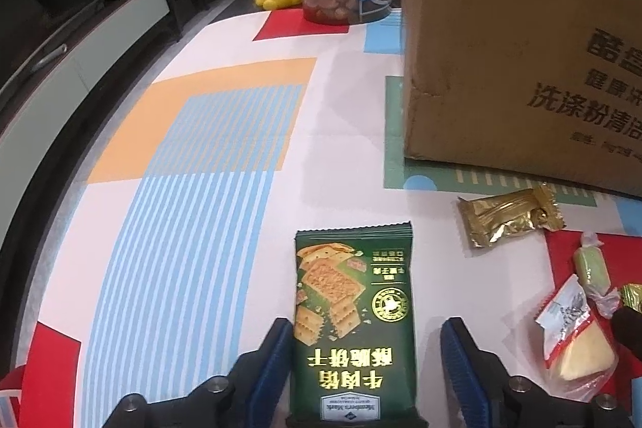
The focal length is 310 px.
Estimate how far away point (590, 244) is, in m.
0.132
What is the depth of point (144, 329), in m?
0.119
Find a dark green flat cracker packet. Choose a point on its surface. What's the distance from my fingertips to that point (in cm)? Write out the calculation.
Where the fingertips would meet: pixel (367, 326), depth: about 13.1 cm
Dark green flat cracker packet: pixel (354, 332), depth: about 11.2 cm
Forward = object depth - fingertip depth = 11.2 - 13.1 = -1.9 cm
Right of the fingertips: about -0.5 cm
Down from the fingertips: about -0.3 cm
Distance = sqrt(forward^2 + right^2 + down^2) = sqrt((-1.9)^2 + (-0.5)^2 + (-0.3)^2) = 2.0 cm
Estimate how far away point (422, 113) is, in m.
0.126
